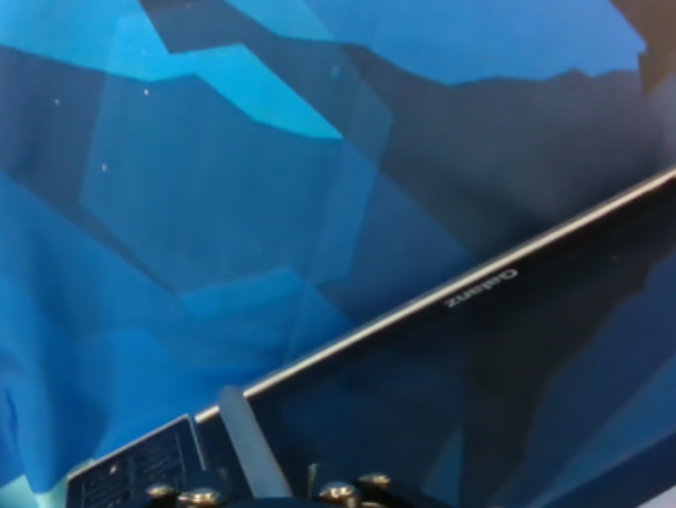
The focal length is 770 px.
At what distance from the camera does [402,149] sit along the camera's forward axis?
47.7 cm

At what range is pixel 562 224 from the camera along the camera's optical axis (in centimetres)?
49.1

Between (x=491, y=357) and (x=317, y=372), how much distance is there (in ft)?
0.34

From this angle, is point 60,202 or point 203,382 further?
point 203,382

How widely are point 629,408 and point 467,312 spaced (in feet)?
0.44

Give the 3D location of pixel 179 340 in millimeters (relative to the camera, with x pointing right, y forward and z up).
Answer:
(-96, 459, -52)

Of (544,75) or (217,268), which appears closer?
(217,268)

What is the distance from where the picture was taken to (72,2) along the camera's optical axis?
40.4cm

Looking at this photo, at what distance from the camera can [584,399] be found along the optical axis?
322 mm

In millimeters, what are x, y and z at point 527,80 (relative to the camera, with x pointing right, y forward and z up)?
(117, 493, 107)

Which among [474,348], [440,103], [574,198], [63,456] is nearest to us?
[474,348]

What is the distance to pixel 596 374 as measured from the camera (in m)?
0.34

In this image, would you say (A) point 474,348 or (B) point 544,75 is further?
(B) point 544,75

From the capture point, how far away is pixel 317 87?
1.489 ft

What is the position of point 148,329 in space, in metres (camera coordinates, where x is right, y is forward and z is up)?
(-0.113, 0.452, -0.045)

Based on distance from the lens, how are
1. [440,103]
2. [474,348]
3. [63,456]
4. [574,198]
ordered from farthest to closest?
1. [574,198]
2. [440,103]
3. [63,456]
4. [474,348]

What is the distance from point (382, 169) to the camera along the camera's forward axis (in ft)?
1.56

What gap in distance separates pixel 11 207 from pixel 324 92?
19.0 cm

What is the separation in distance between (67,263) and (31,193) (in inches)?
1.72

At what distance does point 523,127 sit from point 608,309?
0.519 feet

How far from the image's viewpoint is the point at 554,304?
40.7cm

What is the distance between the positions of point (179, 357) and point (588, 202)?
284 millimetres

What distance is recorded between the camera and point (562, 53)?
49.7cm
